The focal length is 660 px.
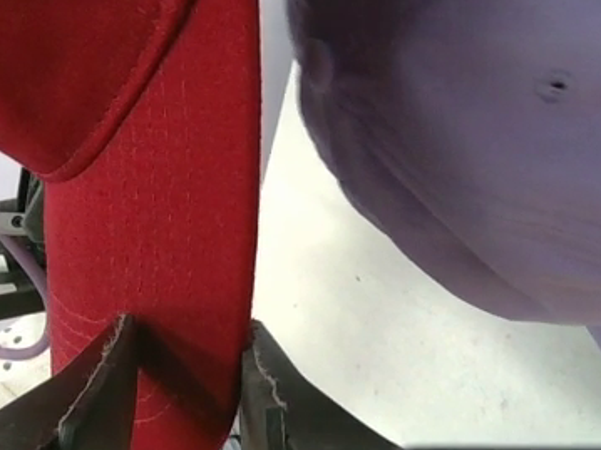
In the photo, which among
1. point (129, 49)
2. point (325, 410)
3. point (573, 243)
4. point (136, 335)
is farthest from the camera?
point (573, 243)

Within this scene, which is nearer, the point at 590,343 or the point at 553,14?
the point at 553,14

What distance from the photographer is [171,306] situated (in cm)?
13.4

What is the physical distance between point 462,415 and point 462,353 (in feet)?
0.145

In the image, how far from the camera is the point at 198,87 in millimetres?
114

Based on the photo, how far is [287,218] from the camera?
757 mm

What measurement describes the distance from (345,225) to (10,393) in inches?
13.86

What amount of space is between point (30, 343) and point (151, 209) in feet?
1.138

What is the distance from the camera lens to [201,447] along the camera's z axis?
0.483 ft

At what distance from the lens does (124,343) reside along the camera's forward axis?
119 mm

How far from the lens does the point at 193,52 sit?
112 mm

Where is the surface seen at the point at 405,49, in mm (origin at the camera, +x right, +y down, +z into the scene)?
(25, -43, 168)

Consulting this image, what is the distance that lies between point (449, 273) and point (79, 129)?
0.427 ft

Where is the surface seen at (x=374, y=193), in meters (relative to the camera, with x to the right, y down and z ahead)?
(0.022, -0.009, 0.204)

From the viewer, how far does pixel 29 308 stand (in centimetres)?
38.8

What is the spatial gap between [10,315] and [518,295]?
30.8 cm

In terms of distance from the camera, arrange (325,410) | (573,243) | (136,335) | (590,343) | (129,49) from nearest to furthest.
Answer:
1. (325,410)
2. (129,49)
3. (136,335)
4. (573,243)
5. (590,343)

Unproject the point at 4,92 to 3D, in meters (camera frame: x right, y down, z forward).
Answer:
(-0.055, -0.025, 0.116)

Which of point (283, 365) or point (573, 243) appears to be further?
point (573, 243)

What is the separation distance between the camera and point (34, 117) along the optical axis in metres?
0.120

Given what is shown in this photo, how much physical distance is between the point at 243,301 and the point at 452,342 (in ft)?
1.311

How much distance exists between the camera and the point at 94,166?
128 mm

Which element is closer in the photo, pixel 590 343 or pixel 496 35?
pixel 496 35
